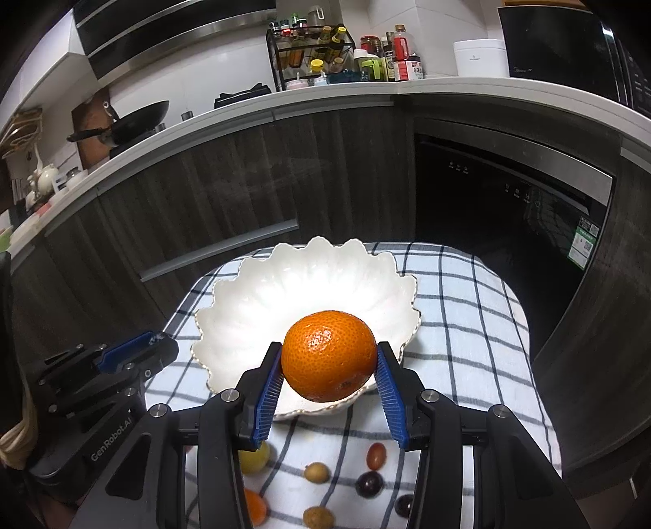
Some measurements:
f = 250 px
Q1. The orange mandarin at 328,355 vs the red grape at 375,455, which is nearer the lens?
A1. the orange mandarin

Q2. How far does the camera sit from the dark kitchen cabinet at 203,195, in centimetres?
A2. That's 62.8 centimetres.

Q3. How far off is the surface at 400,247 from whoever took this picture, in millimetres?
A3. Depth: 461 millimetres.

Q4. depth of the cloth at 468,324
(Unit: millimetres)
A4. Roughly 302 millimetres from the viewpoint.

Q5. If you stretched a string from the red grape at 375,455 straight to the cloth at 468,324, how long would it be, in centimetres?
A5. It's about 21.1 centimetres.

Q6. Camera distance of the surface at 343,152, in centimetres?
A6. I'd say 67.6 centimetres.

